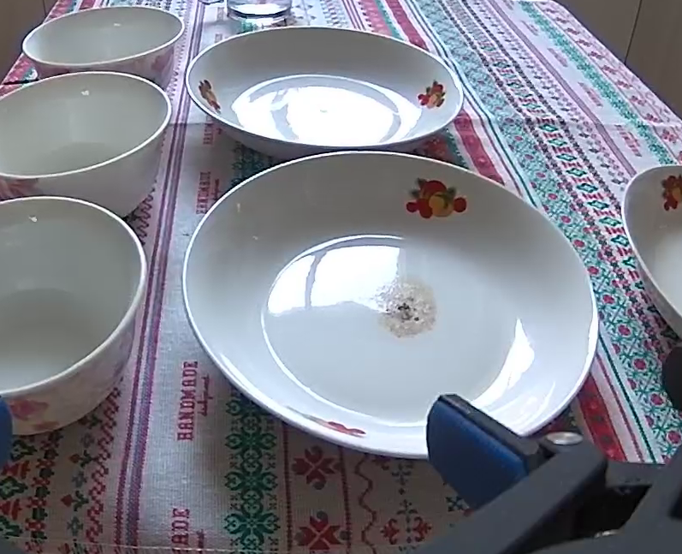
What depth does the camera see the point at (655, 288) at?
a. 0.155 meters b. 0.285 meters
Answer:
b.
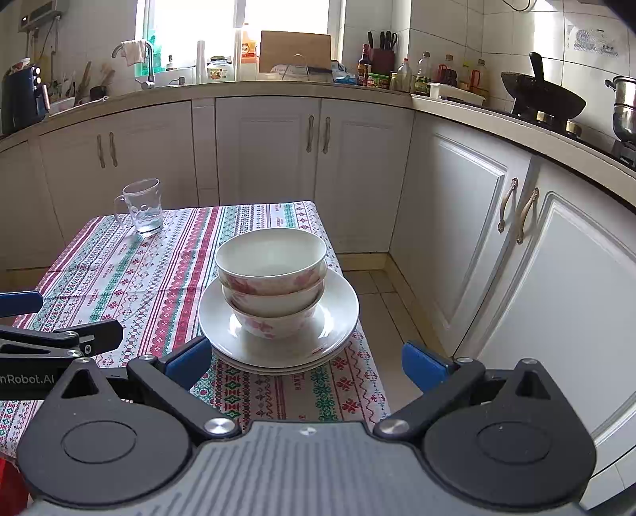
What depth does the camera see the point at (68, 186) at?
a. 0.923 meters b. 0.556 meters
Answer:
a.
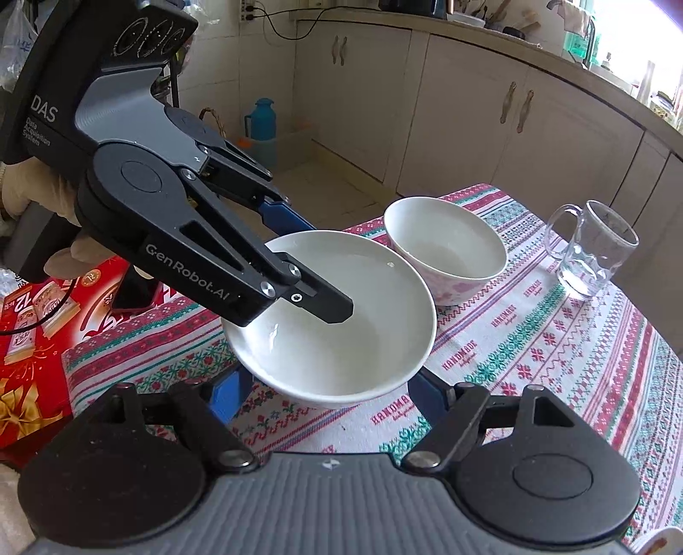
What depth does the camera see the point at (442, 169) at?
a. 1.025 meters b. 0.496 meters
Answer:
a.
